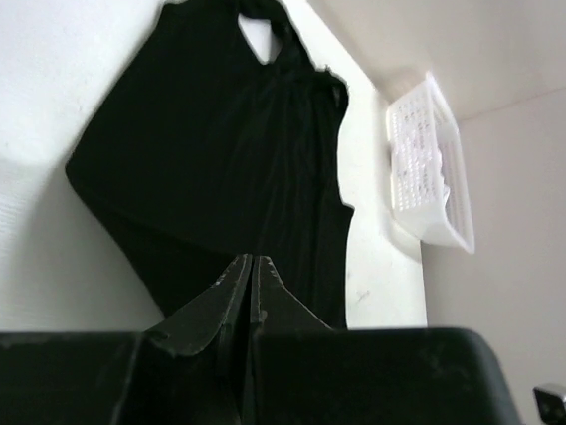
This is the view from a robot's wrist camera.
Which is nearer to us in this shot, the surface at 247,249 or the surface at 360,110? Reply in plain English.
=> Of the surface at 360,110 and the surface at 247,249, the one nearer the lens is the surface at 247,249.
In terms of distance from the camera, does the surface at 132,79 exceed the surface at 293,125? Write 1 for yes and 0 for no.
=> 0
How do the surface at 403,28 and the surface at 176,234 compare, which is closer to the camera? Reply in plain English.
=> Of the surface at 176,234 and the surface at 403,28, the one nearer the lens is the surface at 176,234.
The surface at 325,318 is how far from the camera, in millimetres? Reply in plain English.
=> The z-distance from the camera to the surface at 325,318 is 514 mm.
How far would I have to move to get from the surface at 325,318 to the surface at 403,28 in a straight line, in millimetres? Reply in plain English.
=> The segment joining the surface at 325,318 and the surface at 403,28 has a length of 554 mm.
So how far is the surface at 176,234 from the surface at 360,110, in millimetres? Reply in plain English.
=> Measured point to point, the surface at 176,234 and the surface at 360,110 are 524 mm apart.
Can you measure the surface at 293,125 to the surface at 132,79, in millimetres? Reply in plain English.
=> The surface at 293,125 and the surface at 132,79 sit about 249 mm from each other.
